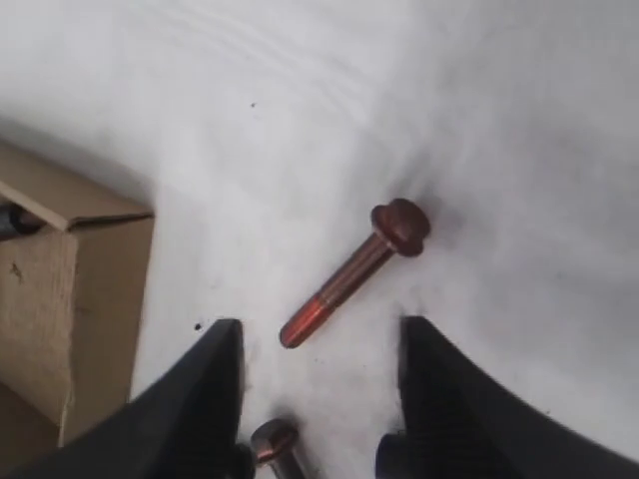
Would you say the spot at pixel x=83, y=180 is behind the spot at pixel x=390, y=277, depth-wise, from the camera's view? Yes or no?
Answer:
Yes
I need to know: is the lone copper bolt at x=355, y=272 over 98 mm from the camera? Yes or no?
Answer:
Yes
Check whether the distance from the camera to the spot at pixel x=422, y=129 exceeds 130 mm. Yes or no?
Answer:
Yes
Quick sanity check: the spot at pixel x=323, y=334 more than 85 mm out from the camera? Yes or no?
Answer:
Yes
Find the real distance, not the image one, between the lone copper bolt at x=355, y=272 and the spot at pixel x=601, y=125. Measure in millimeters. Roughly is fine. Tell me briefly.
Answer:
Best guess: 89 mm.
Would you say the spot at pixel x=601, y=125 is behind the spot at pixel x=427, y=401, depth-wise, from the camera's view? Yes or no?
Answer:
Yes
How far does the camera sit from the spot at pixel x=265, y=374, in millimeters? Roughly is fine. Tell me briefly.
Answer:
Looks like 212 mm.
